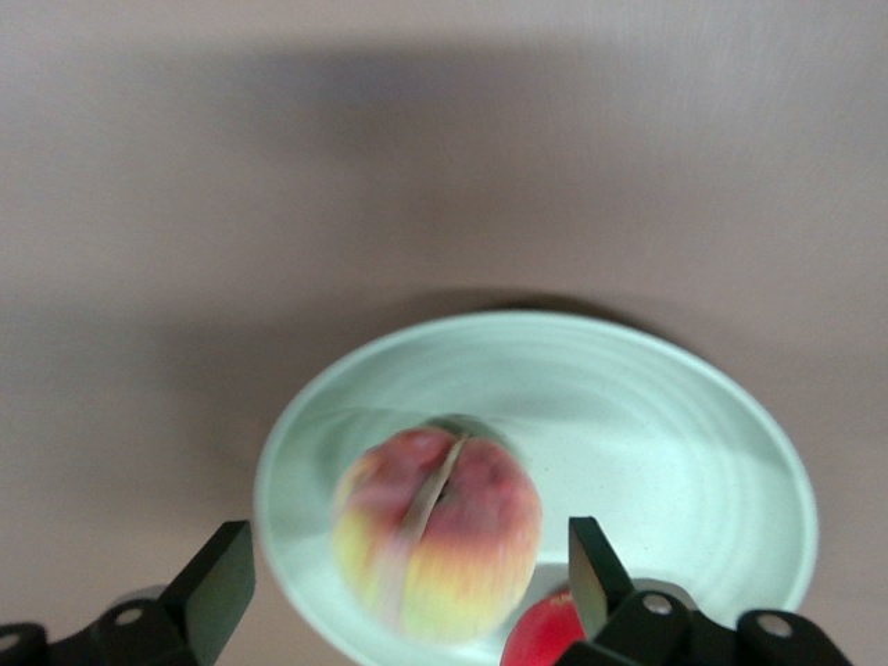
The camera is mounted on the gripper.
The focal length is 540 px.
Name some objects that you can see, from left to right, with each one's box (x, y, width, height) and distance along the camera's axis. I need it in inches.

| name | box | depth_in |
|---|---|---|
| light green plate | [255, 312, 562, 354] | 8.7 |
| red and yellow apple | [332, 426, 211, 218] | 7.0 |
| red fruit | [500, 590, 86, 76] | 8.9 |

